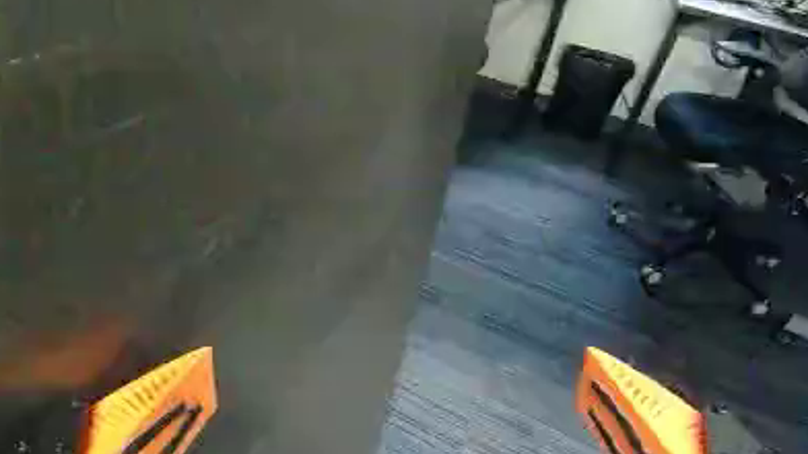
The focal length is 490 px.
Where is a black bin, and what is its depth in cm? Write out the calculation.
Location: (590, 77)
Endpoints: (556, 82), (615, 101)
Span in the image = √((615 - 556)² + (101 - 82)²) = 62 px
True span ≈ 31.6 cm
Distance = focal length × true span / span in the image = 490 × 31.6 / 62 = 249.7 cm
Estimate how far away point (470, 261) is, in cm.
166.6
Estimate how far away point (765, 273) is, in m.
1.871
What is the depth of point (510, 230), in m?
1.852
